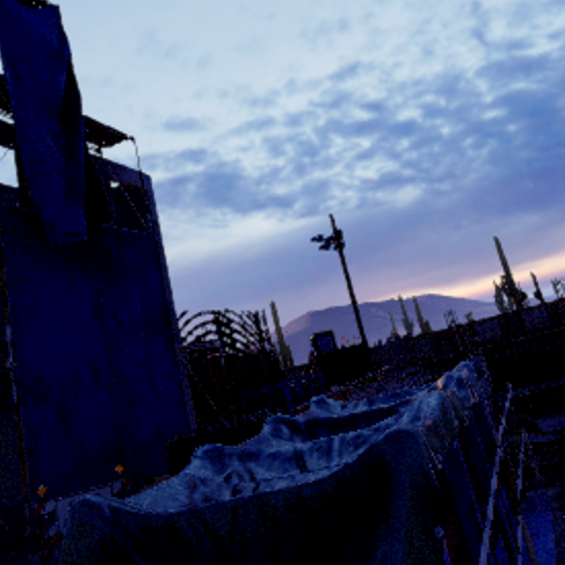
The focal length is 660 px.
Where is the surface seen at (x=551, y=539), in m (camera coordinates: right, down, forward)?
(2.86, 2.60, 7.63)

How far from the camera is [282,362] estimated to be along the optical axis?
73.0 m

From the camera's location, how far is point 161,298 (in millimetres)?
23825

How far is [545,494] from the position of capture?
9.35 meters

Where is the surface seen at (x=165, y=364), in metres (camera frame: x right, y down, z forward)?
(-3.92, 2.50, 23.12)

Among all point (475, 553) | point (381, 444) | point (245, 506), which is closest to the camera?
point (381, 444)

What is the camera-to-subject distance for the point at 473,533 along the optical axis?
5657 mm

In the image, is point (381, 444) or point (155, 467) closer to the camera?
point (381, 444)

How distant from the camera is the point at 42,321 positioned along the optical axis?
17637 mm

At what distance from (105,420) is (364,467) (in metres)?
16.4

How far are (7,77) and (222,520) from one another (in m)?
16.9

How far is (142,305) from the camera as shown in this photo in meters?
22.6

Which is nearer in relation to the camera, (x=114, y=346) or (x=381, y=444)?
(x=381, y=444)

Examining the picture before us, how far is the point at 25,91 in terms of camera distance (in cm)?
1846

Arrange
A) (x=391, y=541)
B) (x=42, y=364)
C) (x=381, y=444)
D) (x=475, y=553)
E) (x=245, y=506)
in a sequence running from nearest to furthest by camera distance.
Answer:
(x=391, y=541) < (x=381, y=444) < (x=245, y=506) < (x=475, y=553) < (x=42, y=364)

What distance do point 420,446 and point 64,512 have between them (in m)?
9.59

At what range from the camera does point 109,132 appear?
2393cm

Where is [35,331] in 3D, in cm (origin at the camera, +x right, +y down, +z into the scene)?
(-626, 107, 1735)

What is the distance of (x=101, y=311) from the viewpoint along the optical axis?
66.5 feet

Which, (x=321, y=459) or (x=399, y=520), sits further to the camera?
(x=321, y=459)

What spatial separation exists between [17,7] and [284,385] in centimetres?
1900

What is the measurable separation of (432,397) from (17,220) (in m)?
14.6

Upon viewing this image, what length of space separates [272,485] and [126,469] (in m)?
15.0
